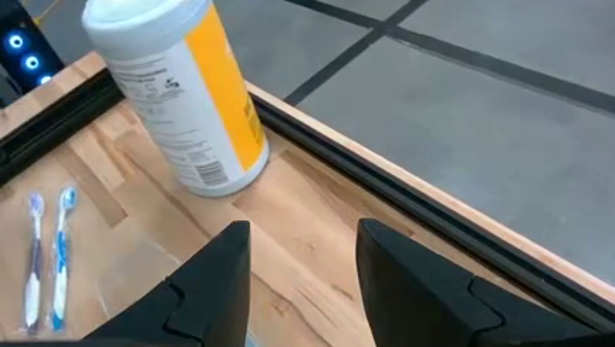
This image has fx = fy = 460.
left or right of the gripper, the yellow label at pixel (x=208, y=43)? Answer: left
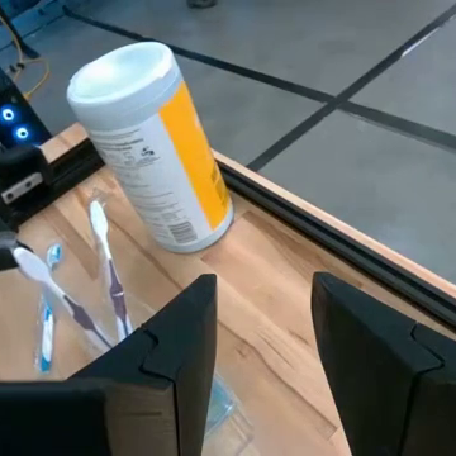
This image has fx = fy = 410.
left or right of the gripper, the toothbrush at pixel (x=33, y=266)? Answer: left
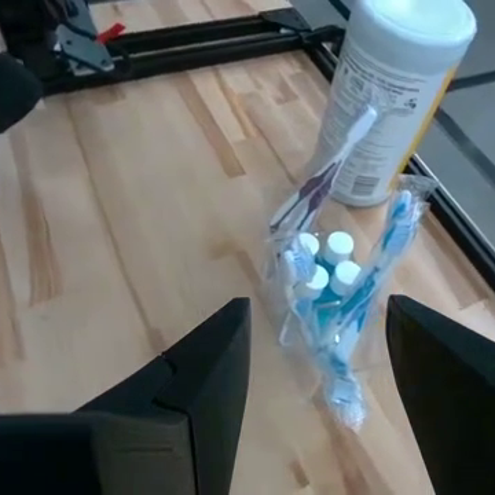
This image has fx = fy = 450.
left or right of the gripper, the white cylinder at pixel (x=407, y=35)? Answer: right
